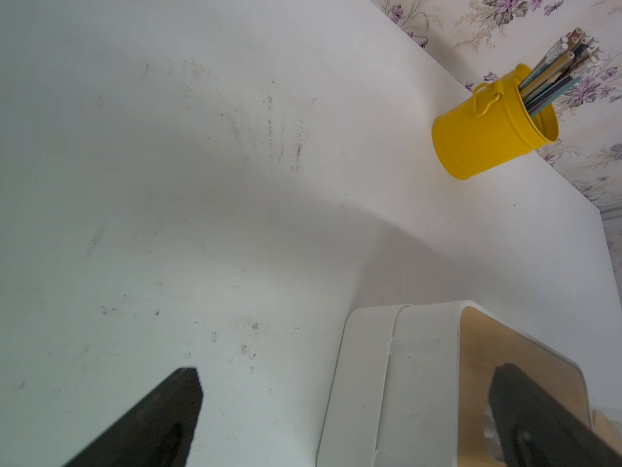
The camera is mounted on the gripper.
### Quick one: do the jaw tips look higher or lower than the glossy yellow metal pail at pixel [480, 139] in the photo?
lower

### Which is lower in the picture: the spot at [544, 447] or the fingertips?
the spot at [544, 447]

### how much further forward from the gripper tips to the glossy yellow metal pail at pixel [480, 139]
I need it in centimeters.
about 29.7 centimeters

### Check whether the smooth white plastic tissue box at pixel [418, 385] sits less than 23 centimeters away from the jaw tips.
yes

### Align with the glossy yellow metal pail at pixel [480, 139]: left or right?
right

